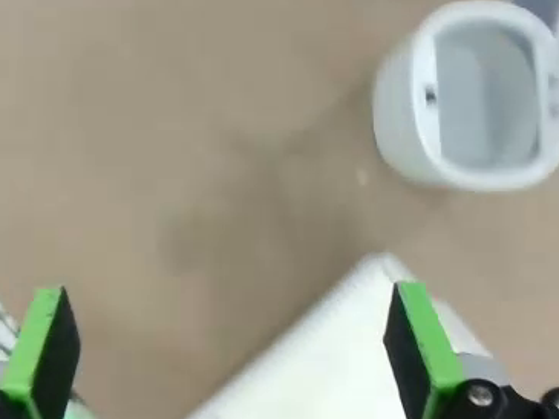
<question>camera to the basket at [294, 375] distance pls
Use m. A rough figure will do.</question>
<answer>around 0.52 meters</answer>
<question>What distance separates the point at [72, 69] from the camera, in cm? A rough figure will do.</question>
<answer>around 50 centimeters</answer>
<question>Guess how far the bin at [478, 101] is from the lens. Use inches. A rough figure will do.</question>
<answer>around 20 inches</answer>
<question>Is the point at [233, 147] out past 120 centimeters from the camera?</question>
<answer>no</answer>
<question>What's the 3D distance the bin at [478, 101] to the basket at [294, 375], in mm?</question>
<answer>around 317 millimeters</answer>
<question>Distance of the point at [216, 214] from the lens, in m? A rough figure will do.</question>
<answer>around 0.51 meters</answer>
